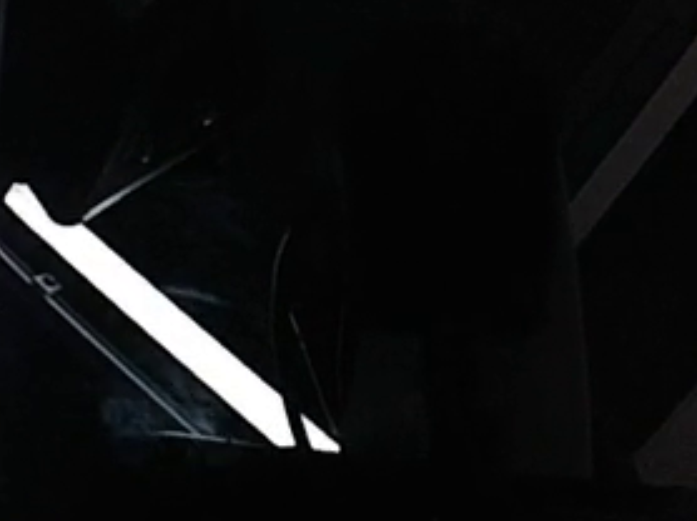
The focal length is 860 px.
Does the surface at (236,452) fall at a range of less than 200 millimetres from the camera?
Yes
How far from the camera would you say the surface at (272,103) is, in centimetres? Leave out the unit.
8.8
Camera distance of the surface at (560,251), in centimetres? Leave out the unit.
9.1
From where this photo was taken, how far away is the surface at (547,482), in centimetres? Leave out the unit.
9.2
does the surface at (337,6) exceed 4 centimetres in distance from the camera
Yes
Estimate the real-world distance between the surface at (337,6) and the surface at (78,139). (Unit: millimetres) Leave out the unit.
30
